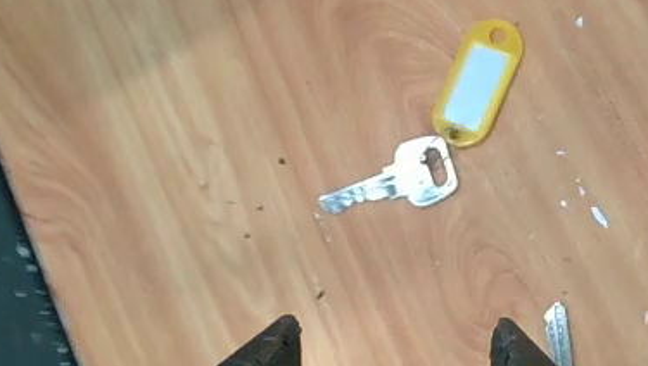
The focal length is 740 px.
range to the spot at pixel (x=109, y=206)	0.32 meters.
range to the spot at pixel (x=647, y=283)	0.24 meters.
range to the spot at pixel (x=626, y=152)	0.25 meters.
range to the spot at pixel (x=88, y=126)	0.33 meters.
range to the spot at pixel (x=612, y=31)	0.26 meters.
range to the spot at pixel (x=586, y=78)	0.26 meters.
